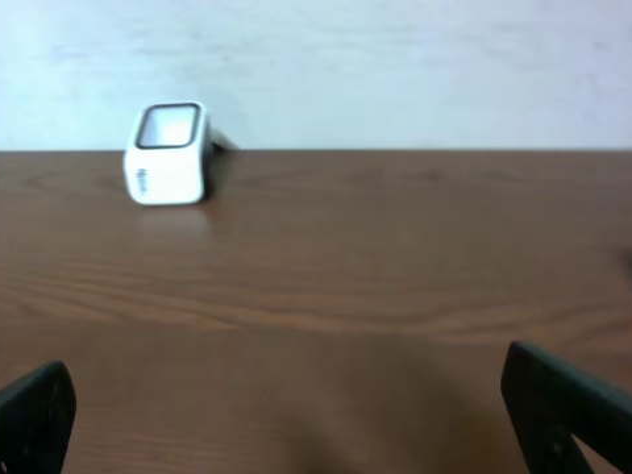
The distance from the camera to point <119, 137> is 0.62 m.
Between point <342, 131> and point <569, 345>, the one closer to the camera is point <569, 345>.
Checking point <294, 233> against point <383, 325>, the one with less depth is point <383, 325>.
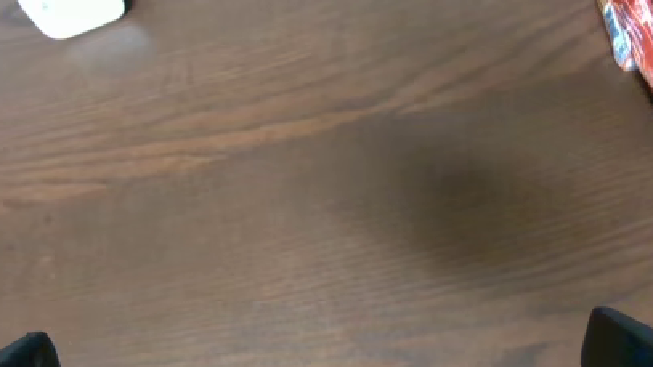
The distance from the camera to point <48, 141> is 0.46 m.
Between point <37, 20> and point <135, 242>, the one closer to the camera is point <135, 242>.
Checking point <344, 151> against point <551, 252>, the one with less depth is point <551, 252>.
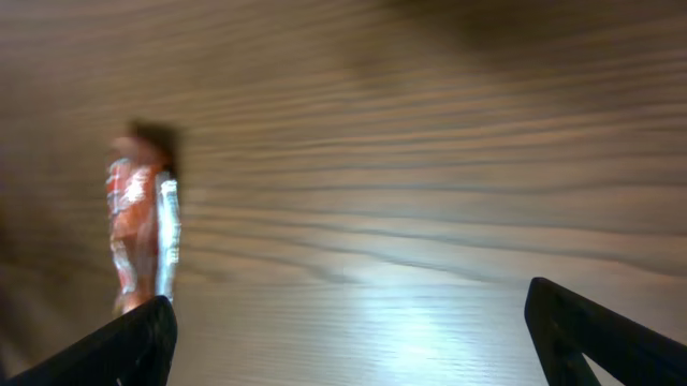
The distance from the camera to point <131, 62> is 0.24 m.
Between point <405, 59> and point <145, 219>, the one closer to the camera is point <405, 59>.
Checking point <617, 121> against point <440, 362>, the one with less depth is point <617, 121>.
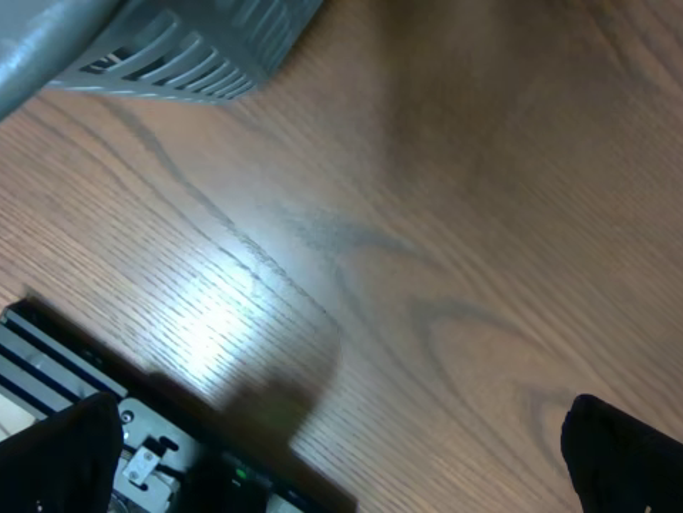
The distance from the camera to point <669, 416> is 0.35 m.
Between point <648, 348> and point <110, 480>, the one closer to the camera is point <110, 480>.
